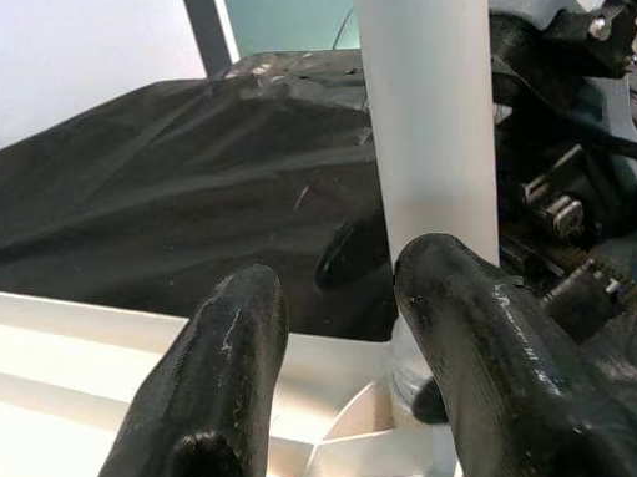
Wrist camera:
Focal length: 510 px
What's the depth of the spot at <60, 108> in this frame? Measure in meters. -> 0.606 m
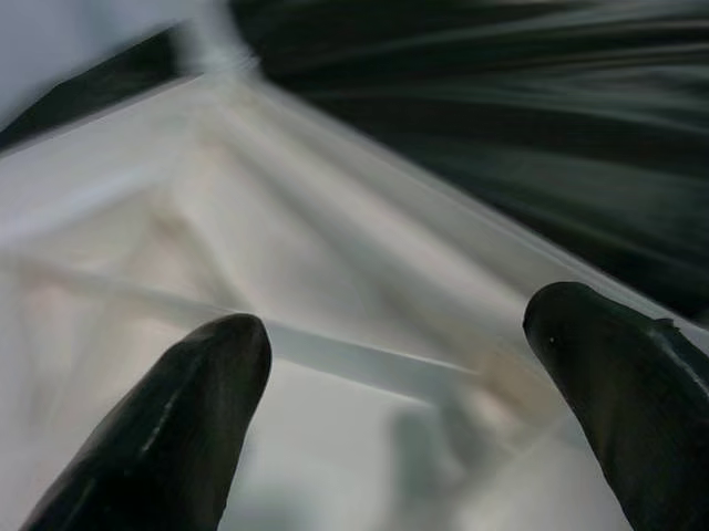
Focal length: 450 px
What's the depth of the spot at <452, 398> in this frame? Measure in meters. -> 0.178 m
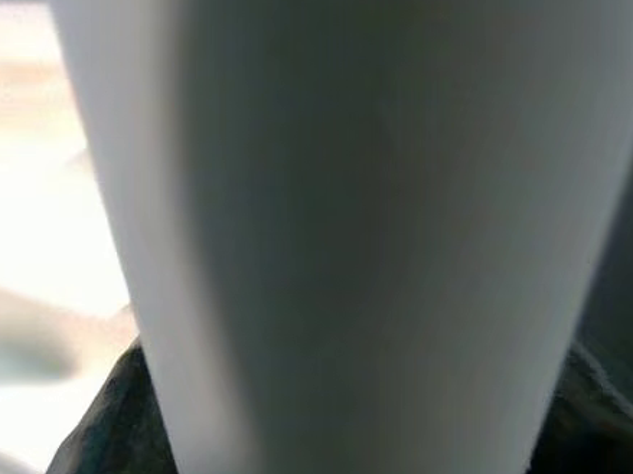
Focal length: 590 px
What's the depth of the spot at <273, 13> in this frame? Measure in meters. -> 0.040 m
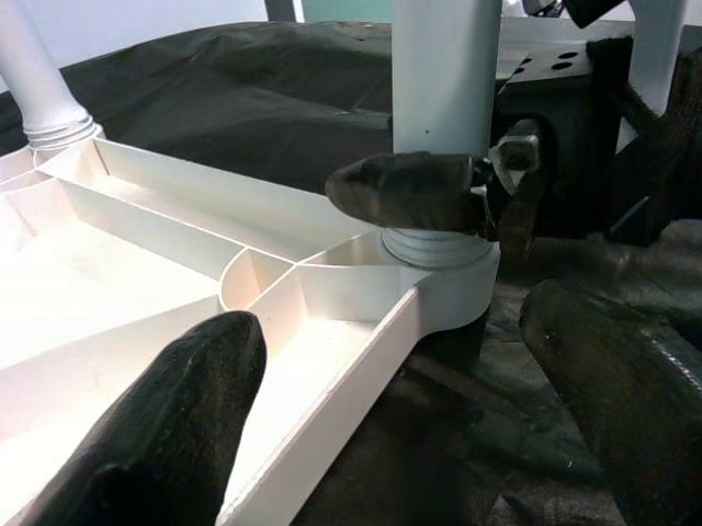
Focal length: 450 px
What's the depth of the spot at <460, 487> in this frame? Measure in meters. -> 0.142 m
